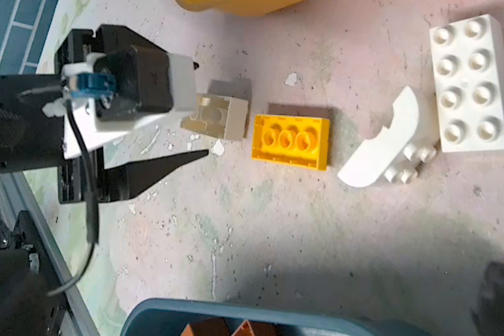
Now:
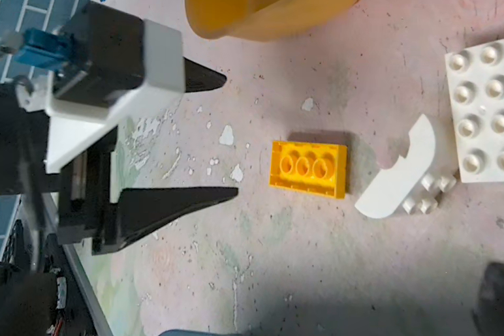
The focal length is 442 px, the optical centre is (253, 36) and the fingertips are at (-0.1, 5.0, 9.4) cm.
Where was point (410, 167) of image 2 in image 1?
[392, 138]
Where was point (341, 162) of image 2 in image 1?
[323, 135]
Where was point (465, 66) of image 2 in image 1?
[449, 40]
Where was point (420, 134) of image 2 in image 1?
[403, 105]
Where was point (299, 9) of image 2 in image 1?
out of view
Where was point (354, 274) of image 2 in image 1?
[334, 243]
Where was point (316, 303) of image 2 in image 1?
[295, 271]
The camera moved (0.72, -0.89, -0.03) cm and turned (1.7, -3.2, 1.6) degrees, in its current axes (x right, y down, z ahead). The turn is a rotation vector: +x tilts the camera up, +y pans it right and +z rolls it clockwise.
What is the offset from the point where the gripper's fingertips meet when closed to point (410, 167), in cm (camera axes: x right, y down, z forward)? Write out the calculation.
In image 1: (392, 138)
Lens distortion: small, but non-square pixels can throw off triangulation
Estimated depth ~ 22.8 cm
Right of the camera ~ 8.1 cm
Down from the camera ~ 6.3 cm
Offset = (right, down, depth) - fingertips = (8.1, 6.3, 22.8) - (-0.1, 5.0, 9.4) = (8.2, 1.3, 13.4) cm
Would closing now pinch that exact spot? no
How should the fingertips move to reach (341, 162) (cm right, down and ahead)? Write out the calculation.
In image 1: (323, 135)
Lens distortion: small
With the camera's turn undone = (323, 135) rotated by (-1.7, 3.2, -1.6) degrees = (352, 148)
Parallax in y = 148 - 162 = -14 px
Pixels from centre = 148 - 36 = 112 px
Depth = (focal length * move down - pixels from centre * move ahead) / parallax = (442 * (-0.89) - 112 * (-0.03)) / (-14) = (-393.38 - (-3.36)) / (-14) = -390.02 / (-14) = 27.9 cm
Right of the camera ~ 5.5 cm
Down from the camera ~ 7.4 cm
Offset = (right, down, depth) - fingertips = (5.5, 7.4, 27.9) - (-0.1, 5.0, 9.4) = (5.6, 2.4, 18.5) cm
Would closing now pinch that exact spot? no
